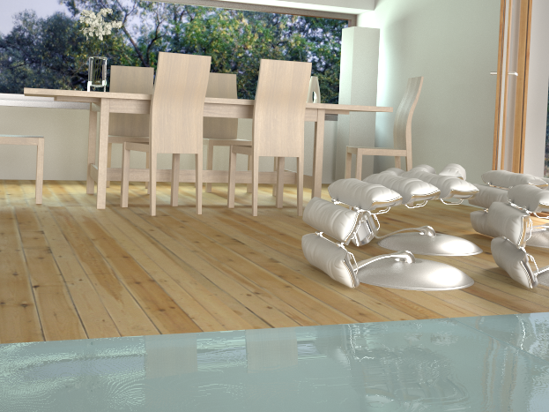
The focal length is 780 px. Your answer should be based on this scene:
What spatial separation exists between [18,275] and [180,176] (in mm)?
2758

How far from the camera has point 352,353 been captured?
221cm

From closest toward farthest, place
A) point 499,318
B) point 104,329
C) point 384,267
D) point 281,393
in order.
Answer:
point 281,393 < point 104,329 < point 499,318 < point 384,267

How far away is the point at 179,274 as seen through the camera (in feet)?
10.4

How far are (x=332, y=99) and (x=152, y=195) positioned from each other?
3819 mm

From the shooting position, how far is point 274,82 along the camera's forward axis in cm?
502

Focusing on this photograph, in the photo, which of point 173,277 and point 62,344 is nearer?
point 62,344

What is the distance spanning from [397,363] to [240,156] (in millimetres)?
5516

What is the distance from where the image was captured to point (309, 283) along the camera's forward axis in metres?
3.10

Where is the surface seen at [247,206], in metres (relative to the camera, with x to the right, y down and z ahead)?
(-0.20, 0.00, 5.64)

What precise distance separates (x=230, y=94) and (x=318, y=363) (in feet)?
16.5

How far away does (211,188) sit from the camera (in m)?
6.50

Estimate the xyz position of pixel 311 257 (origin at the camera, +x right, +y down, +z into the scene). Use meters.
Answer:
(0.16, 0.21, 3.30)

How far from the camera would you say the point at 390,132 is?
755 cm

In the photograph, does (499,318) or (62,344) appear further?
(499,318)

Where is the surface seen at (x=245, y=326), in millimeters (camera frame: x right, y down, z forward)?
(-89, 367, 2436)

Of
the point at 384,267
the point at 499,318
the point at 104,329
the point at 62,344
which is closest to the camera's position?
the point at 62,344

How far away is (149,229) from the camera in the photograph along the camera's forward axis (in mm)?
4307

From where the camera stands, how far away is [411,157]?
6.07 metres

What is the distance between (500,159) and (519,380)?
10.9 feet

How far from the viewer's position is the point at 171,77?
483 cm

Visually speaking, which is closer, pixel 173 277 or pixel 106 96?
pixel 173 277

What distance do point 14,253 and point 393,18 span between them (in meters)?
5.05
